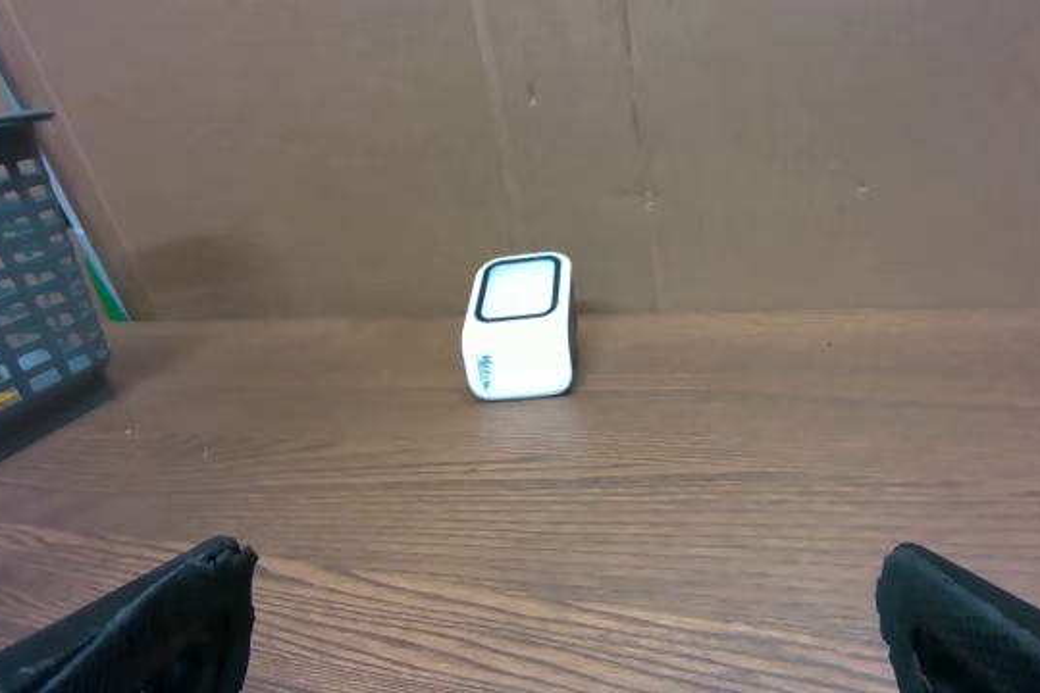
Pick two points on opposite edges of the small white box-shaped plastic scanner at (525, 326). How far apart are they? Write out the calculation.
True span ≈ 9.2 cm
Edges: (465, 326), (574, 326)
Span in the image = 574 − 465 = 109 px
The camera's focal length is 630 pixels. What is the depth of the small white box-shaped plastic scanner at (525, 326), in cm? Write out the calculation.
Distance = focal length × true span ÷ span in the image = 630 × 9.2 ÷ 109 = 53.2 cm
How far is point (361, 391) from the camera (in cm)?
58.5
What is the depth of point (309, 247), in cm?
77.2
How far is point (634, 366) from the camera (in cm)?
54.9
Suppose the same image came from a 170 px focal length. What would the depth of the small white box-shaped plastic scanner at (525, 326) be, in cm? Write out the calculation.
Distance = focal length × true span ÷ span in the image = 170 × 9.2 ÷ 109 = 14.3 cm
